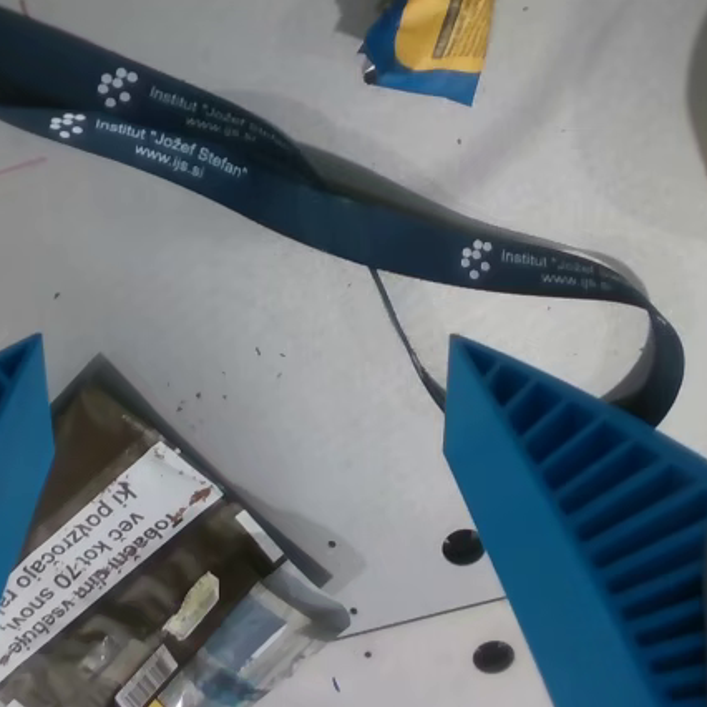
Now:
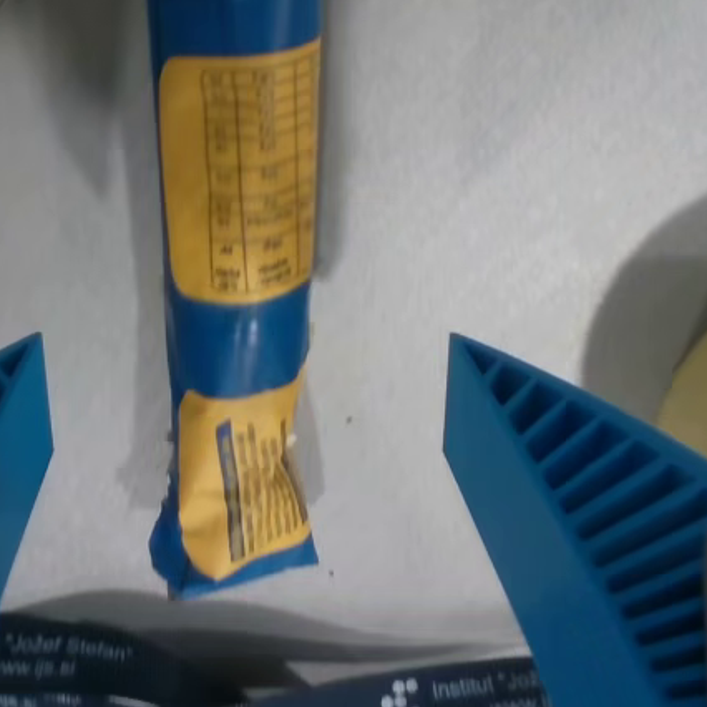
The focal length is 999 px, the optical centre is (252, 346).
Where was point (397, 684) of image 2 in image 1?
[477, 243]
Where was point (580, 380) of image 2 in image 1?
[698, 35]
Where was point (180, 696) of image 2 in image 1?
[323, 190]
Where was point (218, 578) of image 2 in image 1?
[415, 70]
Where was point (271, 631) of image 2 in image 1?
[394, 178]
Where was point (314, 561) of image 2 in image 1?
[467, 103]
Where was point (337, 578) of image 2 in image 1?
[461, 147]
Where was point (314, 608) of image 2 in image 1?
[434, 168]
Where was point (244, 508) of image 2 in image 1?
[462, 9]
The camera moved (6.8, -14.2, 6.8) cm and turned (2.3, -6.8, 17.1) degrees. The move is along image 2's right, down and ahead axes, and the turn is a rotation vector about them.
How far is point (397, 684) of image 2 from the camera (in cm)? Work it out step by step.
Same point in image 1: (477, 243)
Lens distortion: small
With the camera's turn undone = (477, 243) rotated by (-2.3, 6.8, -17.1) degrees = (566, 199)
Disparity in y = 199 - 684 = -485 px
Pixels from centre = 199 - 346 = -147 px
Depth = (focal length × move down - pixels from centre × move ahead) / disparity = (999 × (-14.2) - (-147) × 6.8) / (-485) = (-14185.8 - (-999.6)) / (-485) = -13186.2 / (-485) = 27.2 cm
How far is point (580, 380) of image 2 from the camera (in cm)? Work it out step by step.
Same point in image 1: (698, 35)
Lens distortion: small
With the camera's turn undone = (698, 35) rotated by (-2.3, 6.8, -17.1) degrees = (726, -78)
Disparity in y = -78 - 380 = -458 px
Pixels from centre = -78 - 346 = -424 px
Depth = (focal length × move down - pixels from centre × move ahead) / disparity = (999 × (-14.2) - (-424) × 6.8) / (-458) = (-14185.8 - (-2883.2)) / (-458) = -11302.6 / (-458) = 24.7 cm
